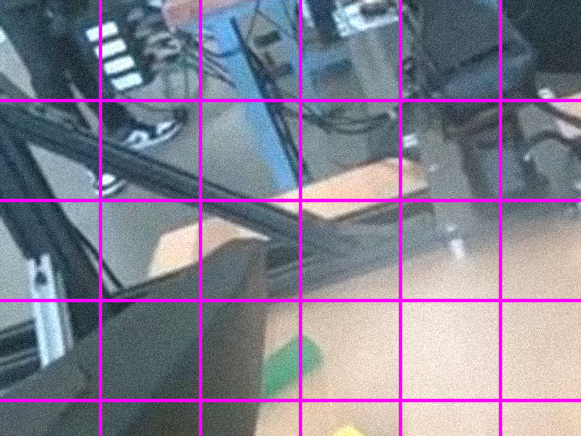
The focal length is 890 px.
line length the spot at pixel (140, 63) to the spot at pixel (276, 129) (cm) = 34.8
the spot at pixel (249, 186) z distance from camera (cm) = 273.0
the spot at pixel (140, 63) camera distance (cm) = 204.1
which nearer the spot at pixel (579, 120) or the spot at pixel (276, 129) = spot at pixel (579, 120)
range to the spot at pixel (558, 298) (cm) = 59.7
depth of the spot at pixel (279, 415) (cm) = 61.3
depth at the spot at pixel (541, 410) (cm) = 52.4
